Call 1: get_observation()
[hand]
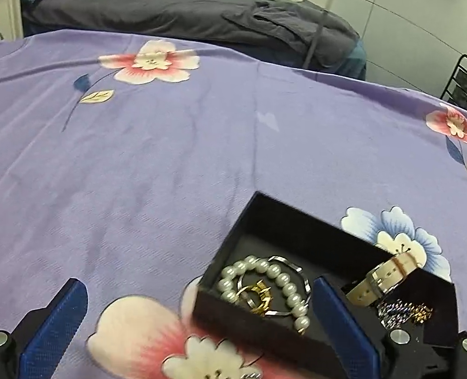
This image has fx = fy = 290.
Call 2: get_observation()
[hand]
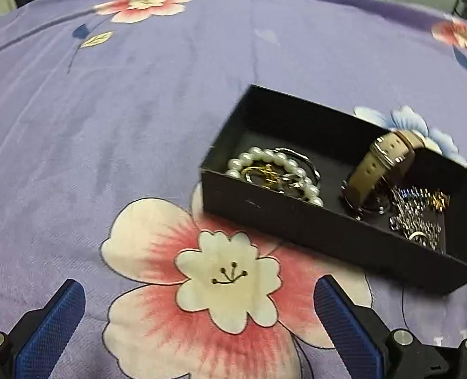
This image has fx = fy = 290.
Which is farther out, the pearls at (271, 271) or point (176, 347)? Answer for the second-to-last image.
pearls at (271, 271)
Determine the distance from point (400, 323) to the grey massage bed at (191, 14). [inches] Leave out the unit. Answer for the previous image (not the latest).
35.2
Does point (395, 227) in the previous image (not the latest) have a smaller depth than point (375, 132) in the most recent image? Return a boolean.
False
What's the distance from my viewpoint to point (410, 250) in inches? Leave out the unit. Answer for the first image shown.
9.9
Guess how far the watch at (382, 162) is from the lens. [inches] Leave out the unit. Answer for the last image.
6.3
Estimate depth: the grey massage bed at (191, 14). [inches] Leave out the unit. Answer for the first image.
29.6
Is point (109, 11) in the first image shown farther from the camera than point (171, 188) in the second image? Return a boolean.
True
